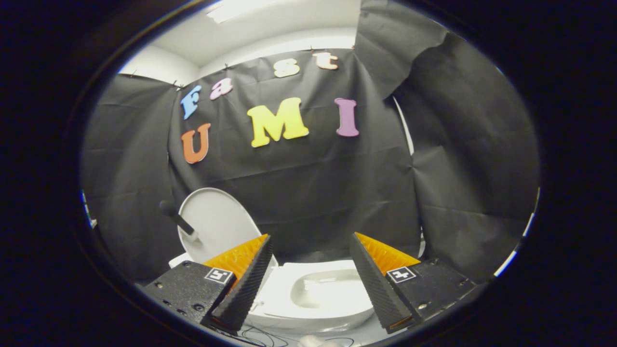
**Question:** How far is the spot at pixel [335, 106] from where the picture was taken, in m? Reply in plain English.
**Answer:** 0.979 m or so.

**Question:** What's the camera's distance to the black cloth wall at [313, 193], in m? Reply in plain English.
**Answer:** The camera is 1.037 m from the black cloth wall at [313, 193].

**Question:** Estimate the camera's range to the spot at pixel [220, 151]. In m, please. Reply in plain English.
**Answer:** 1.007 m from the camera.

**Question:** distance camera the spot at pixel [234, 158]
In m, please. Reply in plain English.
**Answer:** Around 1.015 m.

**Question:** How far into the scene is the spot at pixel [401, 217], counting from the camera, in m? Reply in plain English.
**Answer:** About 0.946 m from the camera.

**Question:** Calculate the distance from the spot at pixel [199, 97] to the black cloth wall at [313, 193]. In m, please. Reply in plain English.
**Answer:** Just about 1.437 m.

